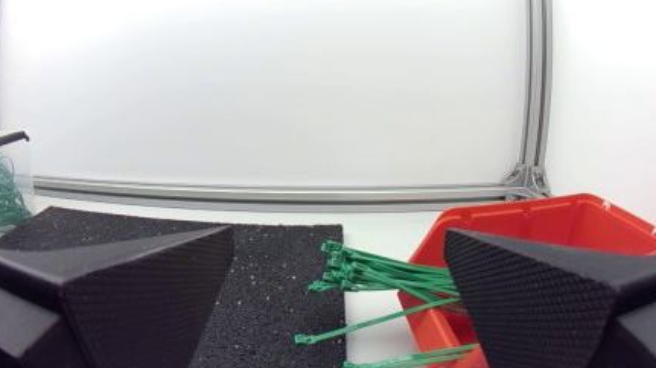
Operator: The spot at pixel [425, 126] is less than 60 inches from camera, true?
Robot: Yes
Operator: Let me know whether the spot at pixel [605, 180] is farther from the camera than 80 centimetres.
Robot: No
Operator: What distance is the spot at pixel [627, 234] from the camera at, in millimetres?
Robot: 233 millimetres
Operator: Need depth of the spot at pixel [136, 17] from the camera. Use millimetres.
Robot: 554 millimetres
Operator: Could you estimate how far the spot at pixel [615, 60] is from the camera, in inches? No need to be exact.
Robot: 13 inches
